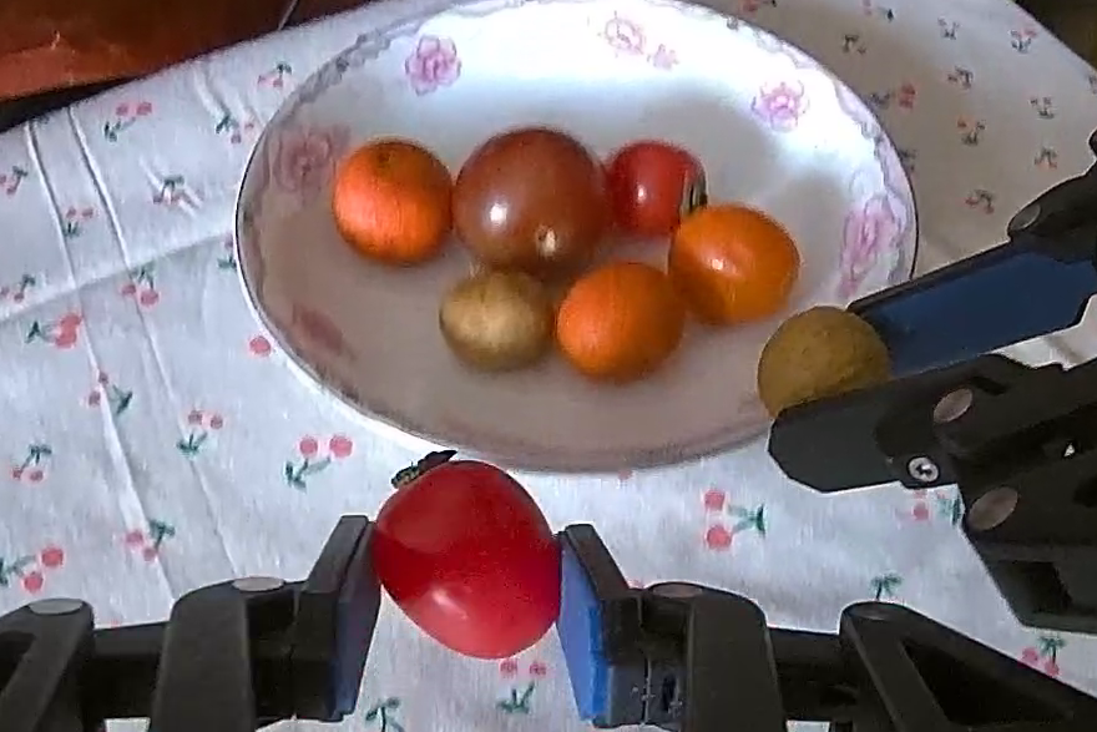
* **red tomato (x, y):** (466, 556)
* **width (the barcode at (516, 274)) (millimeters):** barcode not visible
